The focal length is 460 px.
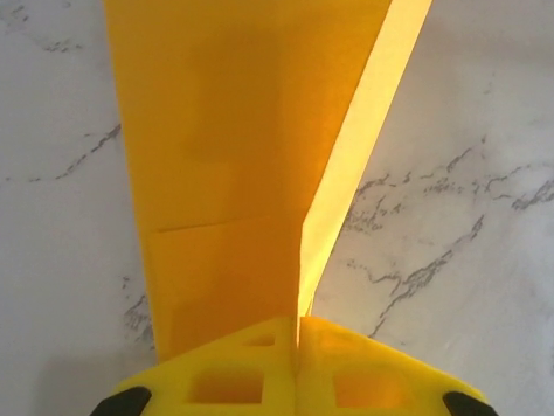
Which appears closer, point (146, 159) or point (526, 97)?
point (146, 159)

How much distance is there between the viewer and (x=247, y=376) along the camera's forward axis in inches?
2.79

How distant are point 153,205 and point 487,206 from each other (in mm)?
82

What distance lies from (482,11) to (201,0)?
8.1 centimetres

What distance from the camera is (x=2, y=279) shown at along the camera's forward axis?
87mm

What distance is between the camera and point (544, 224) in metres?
0.118

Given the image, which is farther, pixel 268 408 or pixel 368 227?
pixel 368 227

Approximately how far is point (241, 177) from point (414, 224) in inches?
1.70

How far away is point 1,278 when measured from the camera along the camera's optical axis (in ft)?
0.285

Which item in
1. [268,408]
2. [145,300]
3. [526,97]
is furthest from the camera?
[526,97]

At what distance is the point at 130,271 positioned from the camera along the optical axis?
92 mm

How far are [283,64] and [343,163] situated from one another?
2.7cm

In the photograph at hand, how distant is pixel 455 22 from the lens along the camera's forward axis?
12.6 cm

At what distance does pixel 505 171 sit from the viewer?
119 millimetres

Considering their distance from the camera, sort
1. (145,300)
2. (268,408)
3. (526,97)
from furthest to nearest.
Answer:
(526,97)
(145,300)
(268,408)

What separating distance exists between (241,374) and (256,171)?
0.044 meters

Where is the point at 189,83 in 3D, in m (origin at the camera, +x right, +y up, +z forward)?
(-0.019, 0.027, 0.101)

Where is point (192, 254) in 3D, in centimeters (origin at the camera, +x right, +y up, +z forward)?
(-1.7, -0.9, 9.4)

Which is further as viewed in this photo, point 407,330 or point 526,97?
point 526,97

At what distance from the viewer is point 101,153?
96mm

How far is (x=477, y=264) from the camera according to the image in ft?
0.363

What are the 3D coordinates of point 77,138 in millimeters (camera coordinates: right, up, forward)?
(-41, 14, 96)
